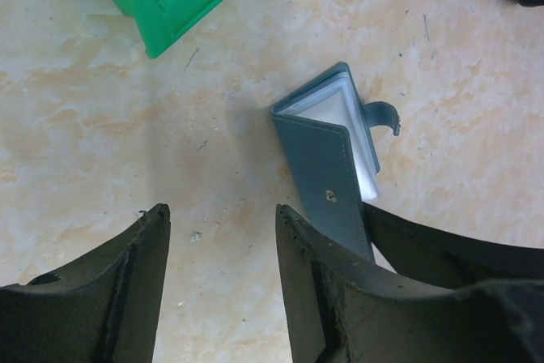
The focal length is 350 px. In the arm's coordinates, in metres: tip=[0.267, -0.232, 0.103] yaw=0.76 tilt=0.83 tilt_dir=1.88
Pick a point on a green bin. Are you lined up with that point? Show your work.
Green bin: at (176, 10)
Going straight down, the gripper lands at: (162, 180)
Error right in the picture ≈ -0.004 m
Error up in the picture ≈ 0.093 m
Picture right, in the arm's axes = (cos(yaw), sin(yaw)) = (cos(0.76), sin(0.76)) = (0.725, 0.689)
Picture up, in the arm's axes = (-sin(yaw), cos(yaw)) = (-0.689, 0.725)
Move = error right × picture right + error up × picture up = -0.004 × (0.725, 0.689) + 0.093 × (-0.689, 0.725) = (-0.067, 0.065) m
New position = tip + move = (0.267, -0.232) + (-0.067, 0.065) = (0.200, -0.167) m
Distance to move = √((-0.067)² + 0.065²) = 0.093 m
Lined up (within 0.02 m)? 0.093 ≥ 0.02, so no
